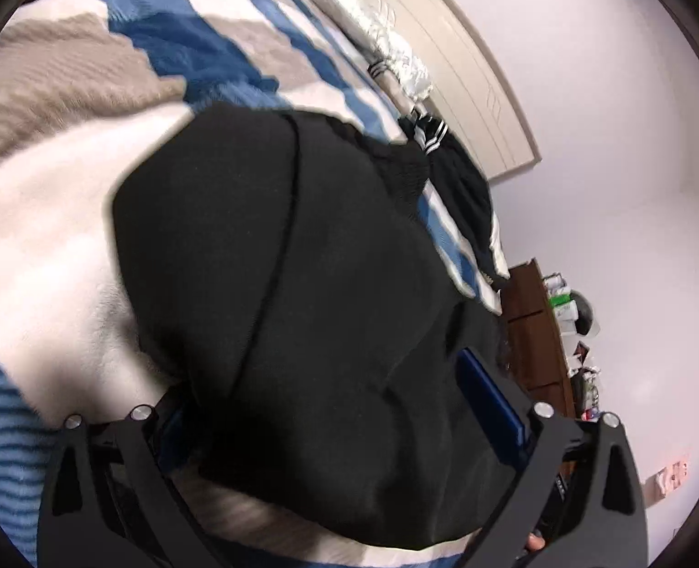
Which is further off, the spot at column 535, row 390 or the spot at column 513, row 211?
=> The spot at column 513, row 211.
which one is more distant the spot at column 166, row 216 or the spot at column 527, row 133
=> The spot at column 527, row 133.
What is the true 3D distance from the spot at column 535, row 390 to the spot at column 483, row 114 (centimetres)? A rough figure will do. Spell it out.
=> One hundred fifty-eight centimetres.
